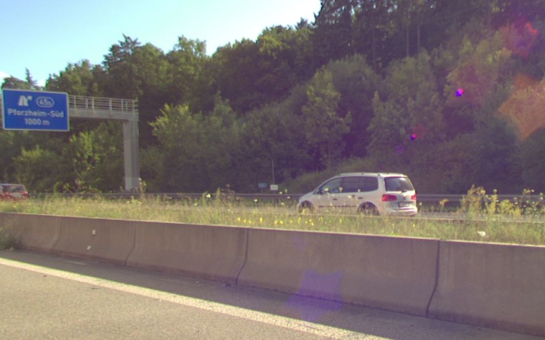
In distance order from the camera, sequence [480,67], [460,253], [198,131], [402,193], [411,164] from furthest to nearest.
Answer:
[198,131] → [411,164] → [480,67] → [402,193] → [460,253]

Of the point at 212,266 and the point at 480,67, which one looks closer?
the point at 212,266

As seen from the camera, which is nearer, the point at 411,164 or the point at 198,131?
the point at 411,164

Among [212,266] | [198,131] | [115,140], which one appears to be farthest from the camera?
[115,140]

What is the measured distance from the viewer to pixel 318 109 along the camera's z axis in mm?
48855

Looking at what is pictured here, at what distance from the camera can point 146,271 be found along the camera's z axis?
36.6ft

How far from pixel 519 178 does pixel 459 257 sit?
2509cm

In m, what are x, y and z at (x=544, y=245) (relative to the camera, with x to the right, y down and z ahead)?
(2.91, 0.78, 6.16)

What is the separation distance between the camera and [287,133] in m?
45.8

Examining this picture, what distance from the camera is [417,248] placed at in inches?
269

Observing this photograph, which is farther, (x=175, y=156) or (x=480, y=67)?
(x=175, y=156)

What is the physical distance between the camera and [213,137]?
49631 millimetres

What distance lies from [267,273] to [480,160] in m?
23.8

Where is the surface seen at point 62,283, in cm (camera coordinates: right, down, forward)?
(-323, 173, 998)

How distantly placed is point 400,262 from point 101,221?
7.93 metres

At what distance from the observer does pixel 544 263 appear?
5664 mm

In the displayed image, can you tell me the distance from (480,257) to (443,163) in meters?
28.5

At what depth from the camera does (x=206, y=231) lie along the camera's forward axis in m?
10.1

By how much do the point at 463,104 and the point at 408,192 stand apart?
64.6ft

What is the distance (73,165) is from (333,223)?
6389 centimetres

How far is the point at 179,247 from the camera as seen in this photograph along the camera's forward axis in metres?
10.7

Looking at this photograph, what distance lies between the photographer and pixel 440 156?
1341 inches

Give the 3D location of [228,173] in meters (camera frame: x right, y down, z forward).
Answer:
(-3.17, 0.25, 46.66)
